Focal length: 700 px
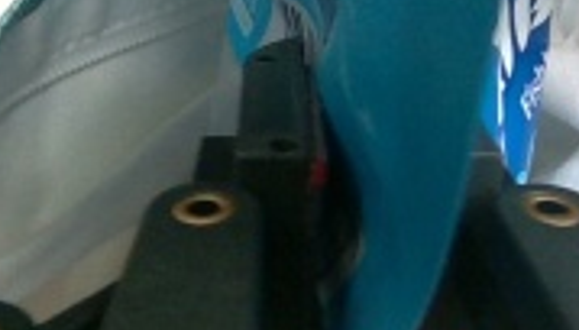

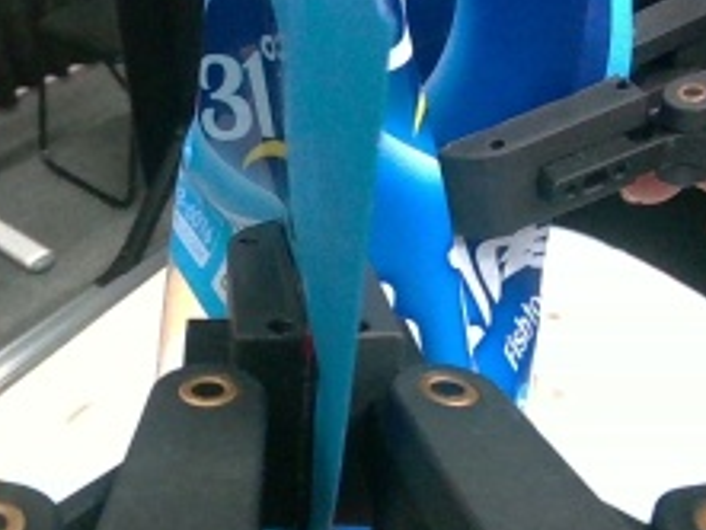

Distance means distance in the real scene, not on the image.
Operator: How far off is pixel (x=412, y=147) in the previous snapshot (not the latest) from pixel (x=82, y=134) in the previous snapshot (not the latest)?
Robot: ~100 millimeters
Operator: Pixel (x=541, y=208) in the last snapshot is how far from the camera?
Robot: ~154 millimeters
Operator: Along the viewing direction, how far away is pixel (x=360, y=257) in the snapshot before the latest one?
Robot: ~86 millimeters
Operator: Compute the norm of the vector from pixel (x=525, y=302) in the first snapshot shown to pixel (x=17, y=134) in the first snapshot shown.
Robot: ~109 millimeters
